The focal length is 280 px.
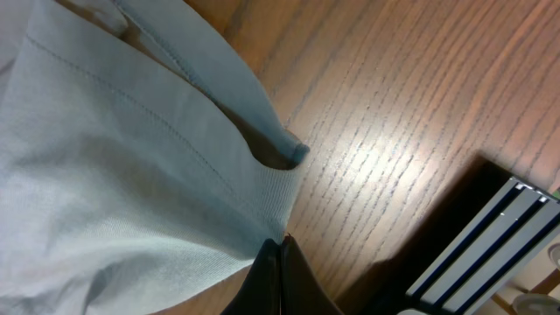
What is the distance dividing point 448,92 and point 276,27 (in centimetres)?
10.2

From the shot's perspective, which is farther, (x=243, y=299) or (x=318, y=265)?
(x=318, y=265)

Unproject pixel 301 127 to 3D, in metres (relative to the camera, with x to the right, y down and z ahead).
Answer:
(0.014, -0.016, 0.162)

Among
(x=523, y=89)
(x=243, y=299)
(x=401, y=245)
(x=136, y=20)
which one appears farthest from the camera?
(x=401, y=245)

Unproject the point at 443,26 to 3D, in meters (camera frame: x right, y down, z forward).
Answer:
(0.085, -0.067, 0.145)

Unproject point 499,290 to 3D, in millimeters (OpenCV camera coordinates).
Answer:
(160, 96, 202)

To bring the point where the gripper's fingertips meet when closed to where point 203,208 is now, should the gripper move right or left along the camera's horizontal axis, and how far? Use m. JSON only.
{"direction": "left", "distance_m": 0.041}

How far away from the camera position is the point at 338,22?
5.57 inches

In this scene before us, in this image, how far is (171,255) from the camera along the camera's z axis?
173 mm

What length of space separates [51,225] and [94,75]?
0.095m

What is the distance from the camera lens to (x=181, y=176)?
0.516 ft

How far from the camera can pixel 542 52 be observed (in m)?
0.152

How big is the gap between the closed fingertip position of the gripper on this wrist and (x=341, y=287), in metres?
0.141

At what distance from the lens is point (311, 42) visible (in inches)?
5.68

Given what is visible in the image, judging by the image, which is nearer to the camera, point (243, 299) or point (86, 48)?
point (243, 299)

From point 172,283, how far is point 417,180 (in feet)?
0.556

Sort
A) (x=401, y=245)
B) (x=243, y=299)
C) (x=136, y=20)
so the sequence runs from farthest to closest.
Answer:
(x=401, y=245) > (x=136, y=20) > (x=243, y=299)

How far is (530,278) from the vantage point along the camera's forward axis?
7.88 inches

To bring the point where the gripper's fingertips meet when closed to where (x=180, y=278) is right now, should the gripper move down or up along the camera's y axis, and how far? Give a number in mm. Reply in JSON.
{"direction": "down", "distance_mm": 43}

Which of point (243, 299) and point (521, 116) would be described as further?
point (521, 116)

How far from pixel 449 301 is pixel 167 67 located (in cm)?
23.5

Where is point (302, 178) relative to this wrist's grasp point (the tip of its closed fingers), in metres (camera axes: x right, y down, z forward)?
(0.015, -0.022, 0.077)

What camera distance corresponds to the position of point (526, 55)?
152mm

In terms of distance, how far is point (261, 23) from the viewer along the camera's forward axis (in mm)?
140

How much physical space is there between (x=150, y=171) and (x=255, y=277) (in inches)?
4.46

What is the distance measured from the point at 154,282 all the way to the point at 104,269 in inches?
1.32

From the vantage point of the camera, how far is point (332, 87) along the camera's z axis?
15.4 centimetres
